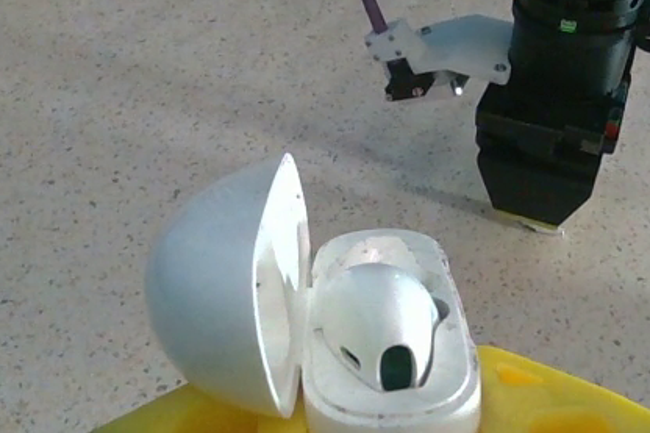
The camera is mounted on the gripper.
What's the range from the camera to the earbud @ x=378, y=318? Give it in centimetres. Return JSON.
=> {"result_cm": 6.6}
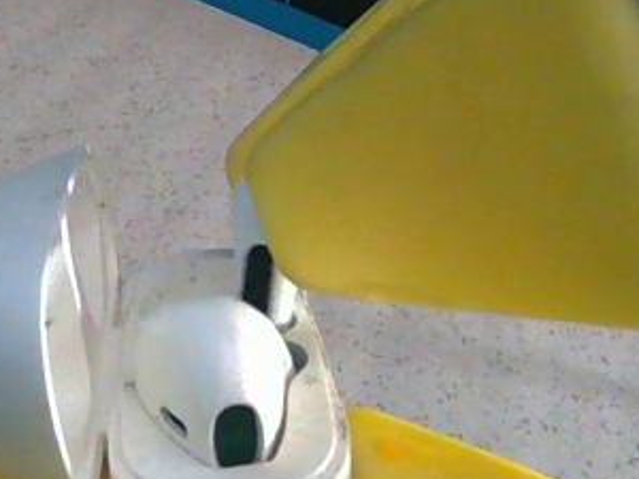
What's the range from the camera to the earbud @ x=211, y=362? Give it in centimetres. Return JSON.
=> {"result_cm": 6.5}
